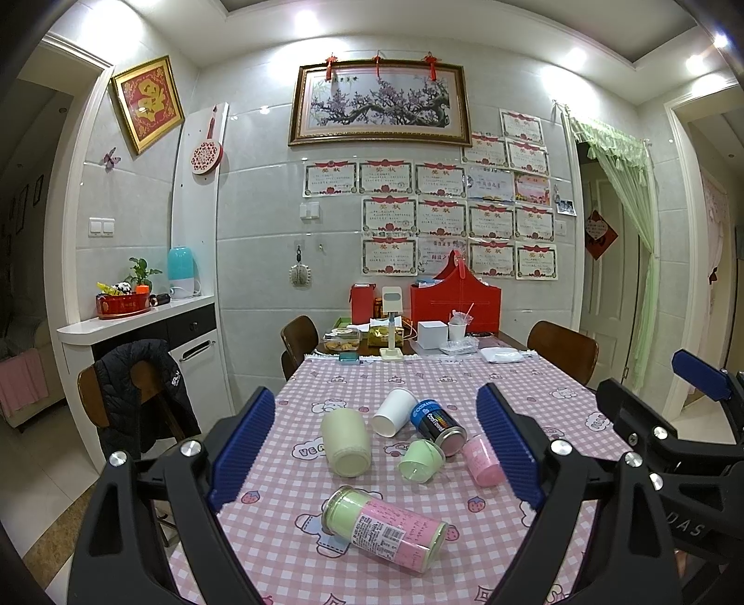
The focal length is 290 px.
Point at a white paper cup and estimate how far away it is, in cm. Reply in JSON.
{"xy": [395, 412], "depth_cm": 51.2}
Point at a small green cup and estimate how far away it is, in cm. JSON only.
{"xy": [420, 460], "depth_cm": 37.1}
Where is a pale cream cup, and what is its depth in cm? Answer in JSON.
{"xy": [346, 448], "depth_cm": 38.3}
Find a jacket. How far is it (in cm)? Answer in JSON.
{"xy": [135, 395], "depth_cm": 65.5}
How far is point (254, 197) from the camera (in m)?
1.362
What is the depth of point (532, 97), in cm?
119.4
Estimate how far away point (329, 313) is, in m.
1.463
